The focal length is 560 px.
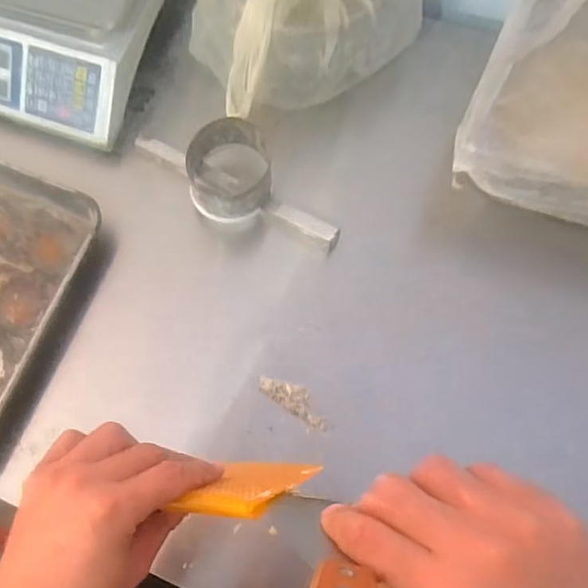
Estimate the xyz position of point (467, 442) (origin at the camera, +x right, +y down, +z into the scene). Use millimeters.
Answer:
(195, 176, 671)

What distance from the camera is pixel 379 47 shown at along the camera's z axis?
783 mm

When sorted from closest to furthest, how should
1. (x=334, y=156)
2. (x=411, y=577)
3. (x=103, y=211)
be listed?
1. (x=411, y=577)
2. (x=103, y=211)
3. (x=334, y=156)

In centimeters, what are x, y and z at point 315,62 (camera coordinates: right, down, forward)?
(1.4, -26.0, 77.0)

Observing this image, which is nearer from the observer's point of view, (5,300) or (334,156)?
(5,300)

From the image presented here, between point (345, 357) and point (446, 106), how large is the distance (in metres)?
0.338

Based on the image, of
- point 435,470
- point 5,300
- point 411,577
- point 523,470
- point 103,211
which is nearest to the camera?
point 411,577

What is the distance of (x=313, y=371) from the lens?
0.696m

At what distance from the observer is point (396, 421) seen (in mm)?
682

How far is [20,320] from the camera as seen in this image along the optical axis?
2.315 ft

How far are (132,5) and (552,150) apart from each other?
510 mm

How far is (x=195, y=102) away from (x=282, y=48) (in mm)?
155

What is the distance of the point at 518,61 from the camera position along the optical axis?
0.751 metres

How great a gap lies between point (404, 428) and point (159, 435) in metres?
0.292

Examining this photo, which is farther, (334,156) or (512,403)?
(334,156)

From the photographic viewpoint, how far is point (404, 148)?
0.839 metres

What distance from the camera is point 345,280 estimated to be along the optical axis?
0.768 metres

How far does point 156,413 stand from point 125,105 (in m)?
0.414

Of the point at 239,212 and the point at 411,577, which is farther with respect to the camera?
the point at 239,212

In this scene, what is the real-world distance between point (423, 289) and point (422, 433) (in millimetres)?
189

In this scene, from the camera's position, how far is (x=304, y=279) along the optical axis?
2.535ft

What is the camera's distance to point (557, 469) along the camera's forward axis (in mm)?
651

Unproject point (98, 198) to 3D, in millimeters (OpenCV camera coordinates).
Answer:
(-273, -129, 794)
